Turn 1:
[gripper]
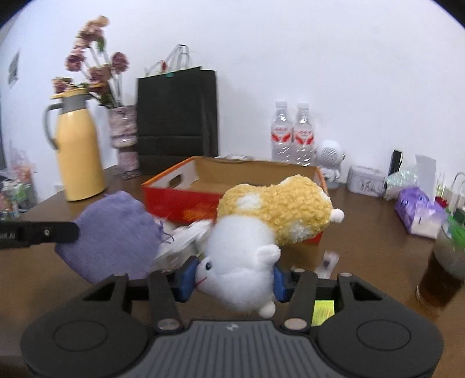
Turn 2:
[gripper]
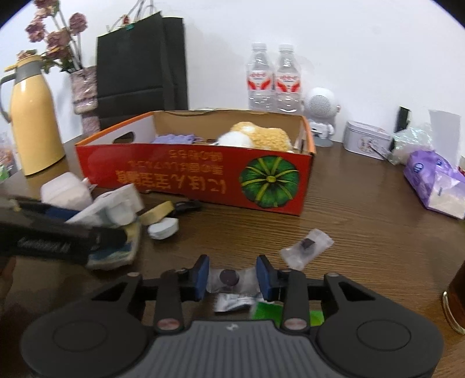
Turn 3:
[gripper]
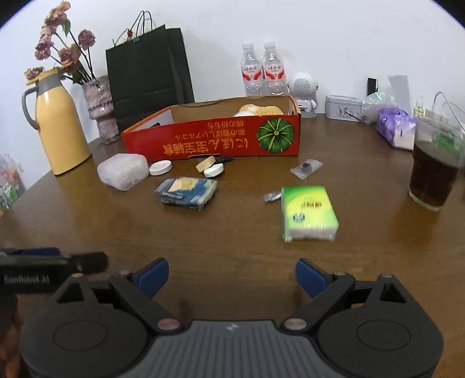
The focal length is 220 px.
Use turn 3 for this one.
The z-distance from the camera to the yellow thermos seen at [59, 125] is 40.6 cm.
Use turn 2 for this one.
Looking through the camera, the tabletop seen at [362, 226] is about 21.2 cm away.
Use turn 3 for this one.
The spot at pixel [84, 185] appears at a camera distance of 37.0 cm.
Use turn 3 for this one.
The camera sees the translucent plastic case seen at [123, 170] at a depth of 30.3 cm.
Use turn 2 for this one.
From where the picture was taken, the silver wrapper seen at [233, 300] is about 13.3 cm away.
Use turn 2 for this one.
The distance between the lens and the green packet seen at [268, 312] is 11.9 cm.
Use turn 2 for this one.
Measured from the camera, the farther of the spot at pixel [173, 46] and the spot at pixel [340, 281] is the spot at pixel [173, 46].
